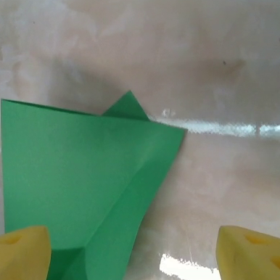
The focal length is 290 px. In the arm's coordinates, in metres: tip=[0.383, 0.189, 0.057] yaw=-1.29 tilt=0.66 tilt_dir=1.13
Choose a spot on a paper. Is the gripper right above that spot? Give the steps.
Paper: at (77, 178)
Where the gripper would land: (183, 203)
Gap right in the picture ~ -0.059 m
Gap up in the picture ~ 0.007 m
Picture right, in the arm's axes = (cos(yaw), sin(yaw)) = (cos(-1.29), sin(-1.29)) = (0.277, -0.961)
Picture up, in the arm's axes = (-sin(yaw), cos(yaw)) = (0.961, 0.277)
Move = gap right * picture right + gap up * picture up = -0.059 * (0.277, -0.961) + 0.007 * (0.961, 0.277) = (-0.010, 0.059) m
Target = tip + move = (0.383, 0.189) + (-0.010, 0.059) = (0.373, 0.248) m
Distance to move = sqrt((-0.010)**2 + 0.059**2) = 0.060 m
Lined up (within 0.02 m)? 0.060 >= 0.02, so no
